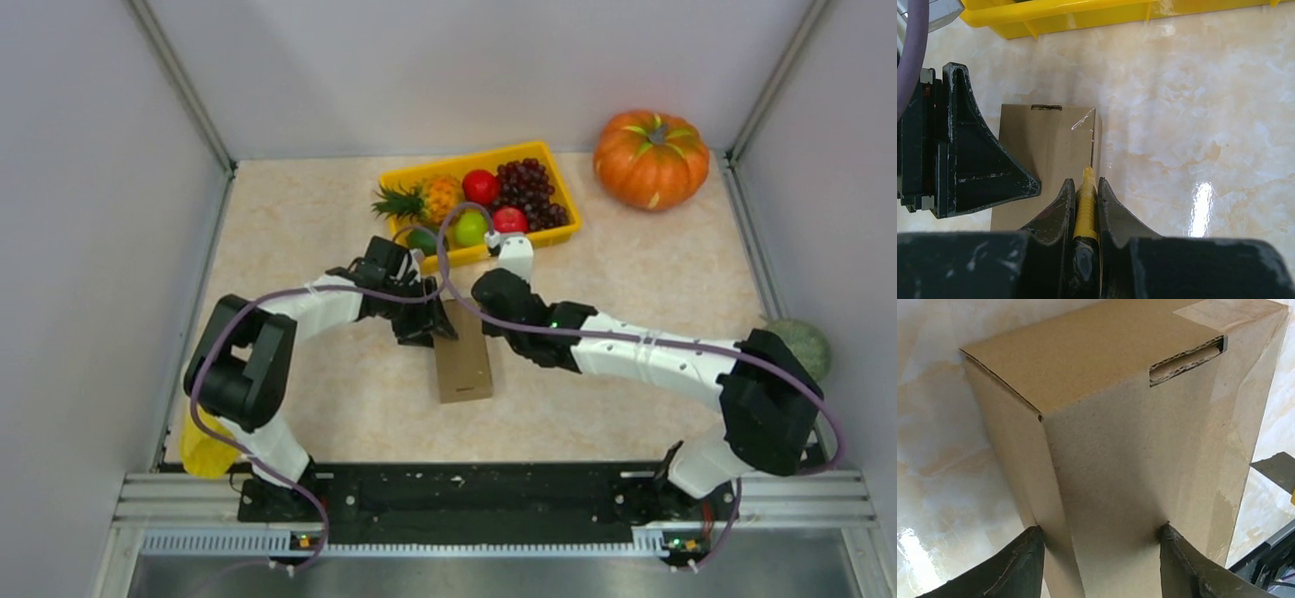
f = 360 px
- Tool tip moves 2 centimetres along its heading. Still short of the tape @ (1215, 306) afterwards?
- Yes
- Please check if the fingers are aligned to the tape @ (1215, 306) within 4.1 centimetres.
- No
